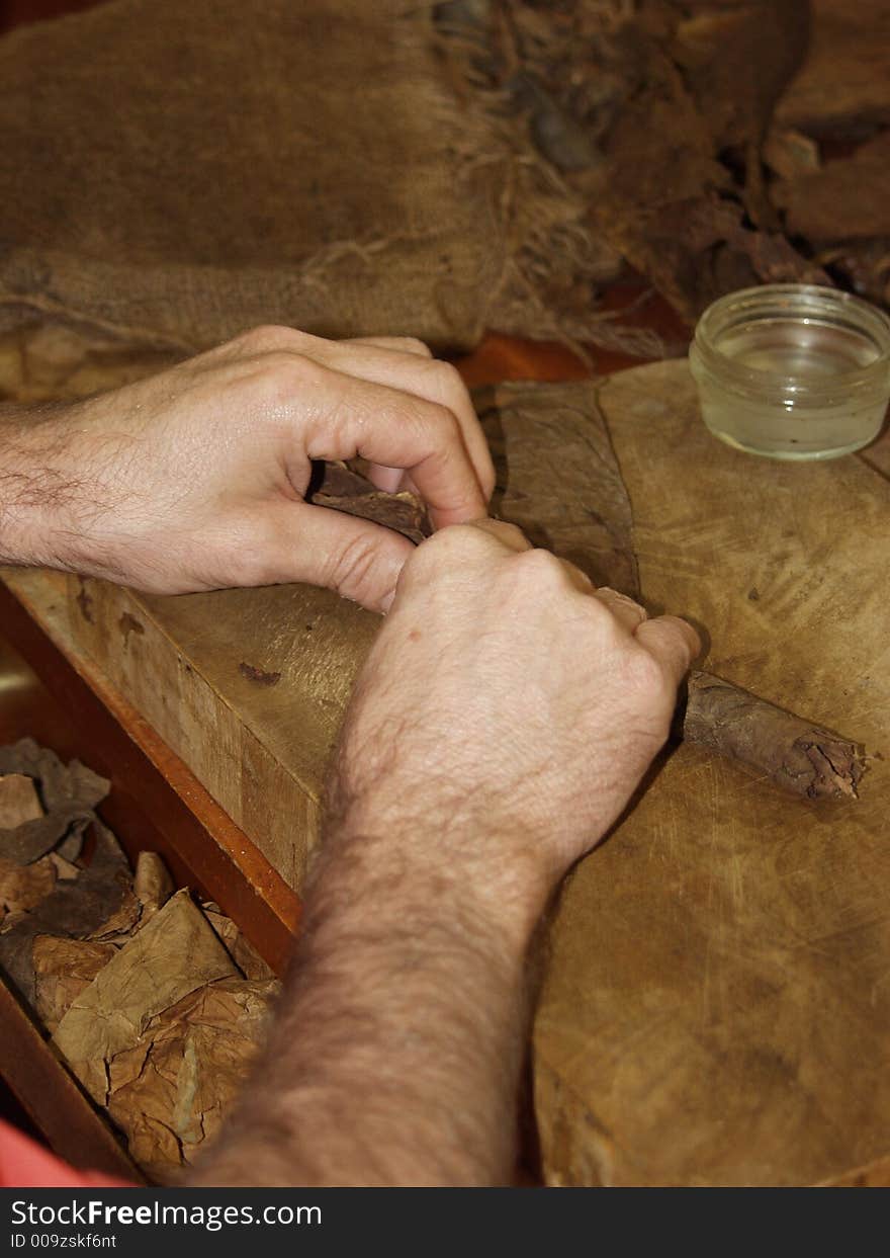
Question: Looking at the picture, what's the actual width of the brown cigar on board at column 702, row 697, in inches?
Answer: 0.7 inches

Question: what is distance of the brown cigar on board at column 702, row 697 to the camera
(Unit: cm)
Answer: 65.4 centimetres

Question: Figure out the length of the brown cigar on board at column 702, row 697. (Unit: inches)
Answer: 6.7 inches

